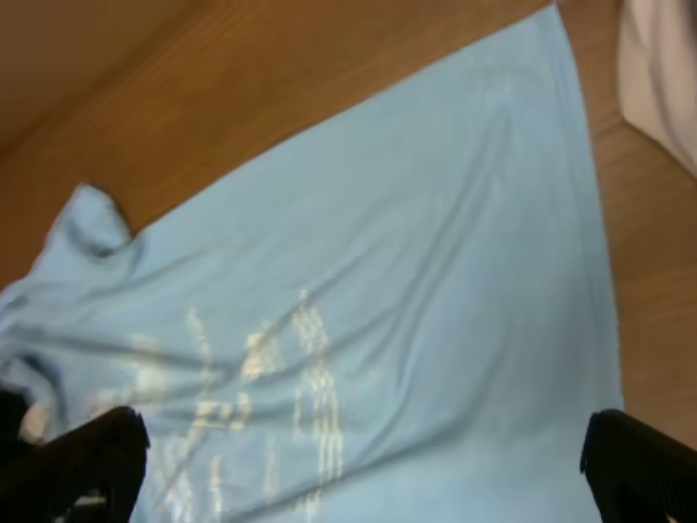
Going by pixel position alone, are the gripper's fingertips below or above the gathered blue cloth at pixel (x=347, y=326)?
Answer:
below
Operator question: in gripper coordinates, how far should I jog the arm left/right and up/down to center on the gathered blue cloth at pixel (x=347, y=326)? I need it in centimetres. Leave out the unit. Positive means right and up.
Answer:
[-1.7, -15.2]
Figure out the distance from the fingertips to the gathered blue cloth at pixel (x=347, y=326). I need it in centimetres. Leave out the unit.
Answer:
31.8
